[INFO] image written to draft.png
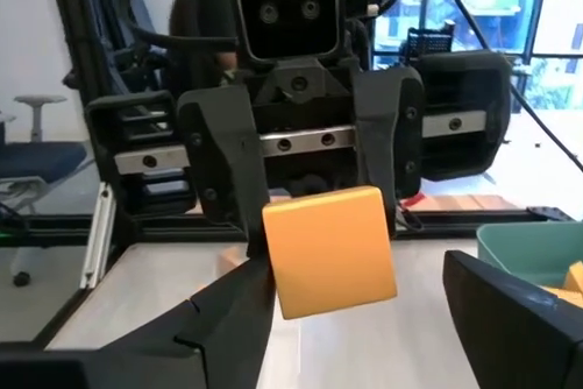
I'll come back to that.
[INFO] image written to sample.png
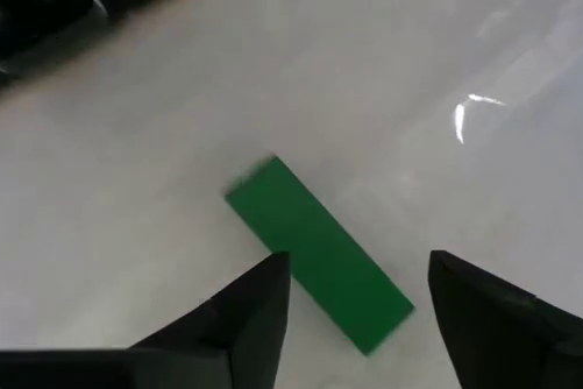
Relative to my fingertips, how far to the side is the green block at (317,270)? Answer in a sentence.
The left-right offset of the green block at (317,270) with respect to the end effector is 16 millimeters to the left.

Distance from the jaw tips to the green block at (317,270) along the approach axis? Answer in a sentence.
In the pointing direction, the distance still to close between the jaws and the green block at (317,270) is 15 millimeters.

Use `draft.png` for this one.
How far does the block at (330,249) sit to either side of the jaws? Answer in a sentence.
Lining my fingers up with the block at (330,249) takes a sideways move of 11 millimeters to the left.

